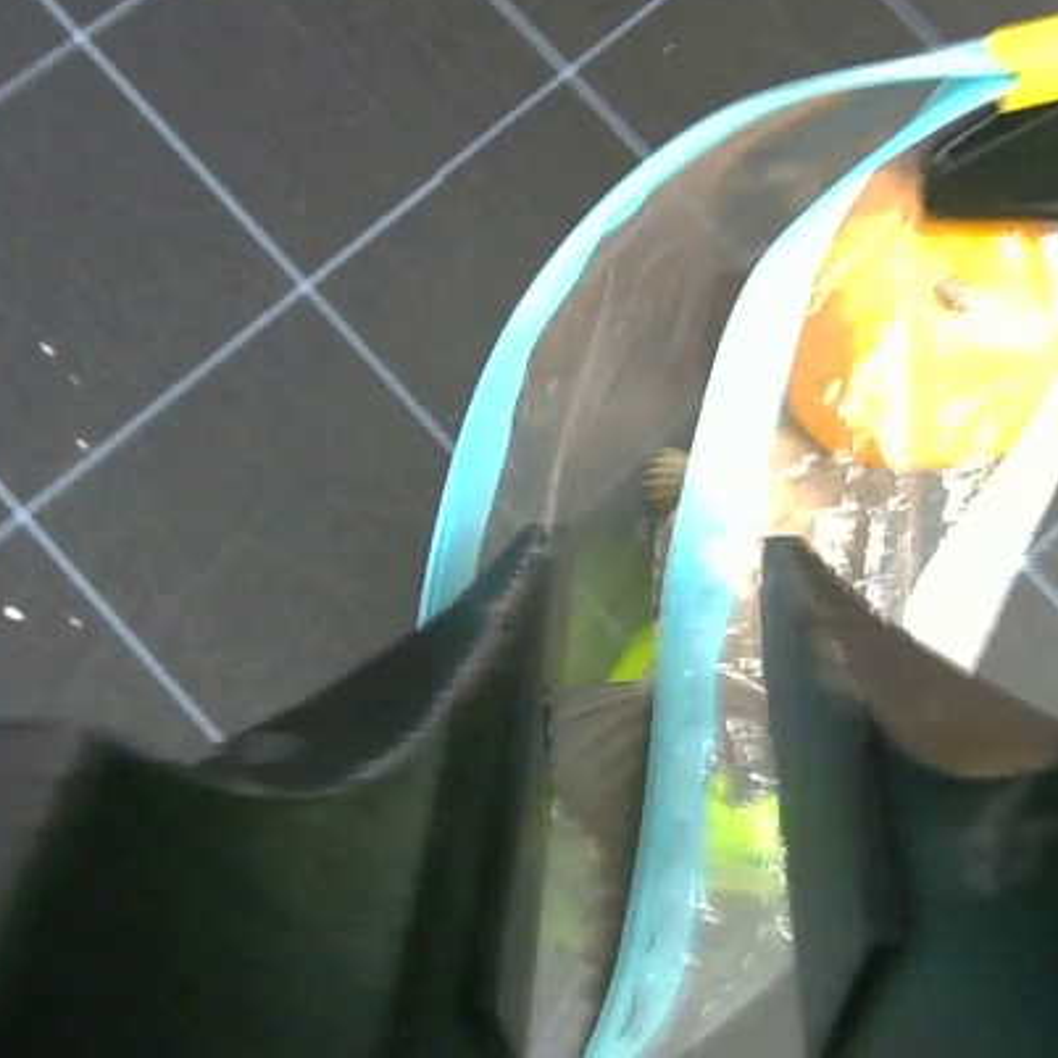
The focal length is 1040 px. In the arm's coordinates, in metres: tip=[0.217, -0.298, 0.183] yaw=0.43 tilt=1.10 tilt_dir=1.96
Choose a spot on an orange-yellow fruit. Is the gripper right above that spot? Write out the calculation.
Orange-yellow fruit: pixel (935, 335)
Where the gripper would land: (617, 612)
Gap right in the image ≈ 0.048 m
Gap up in the image ≈ 0.040 m
Image right, in the arm's axes = (cos(yaw), sin(yaw)) = (cos(0.43), sin(0.43)) = (0.909, 0.417)
Image up, in the arm's axes = (-sin(yaw), cos(yaw)) = (-0.417, 0.909)
Move = gap right · image right + gap up · image up = 0.048 · (0.909, 0.417) + 0.040 · (-0.417, 0.909) = (0.027, 0.056) m
New position = tip + move = (0.217, -0.298) + (0.027, 0.056) = (0.244, -0.242) m
Length of the move = √(0.027² + 0.056²) = 0.062 m
Lined up (within 0.02 m)? 0.062 ≥ 0.02, so no
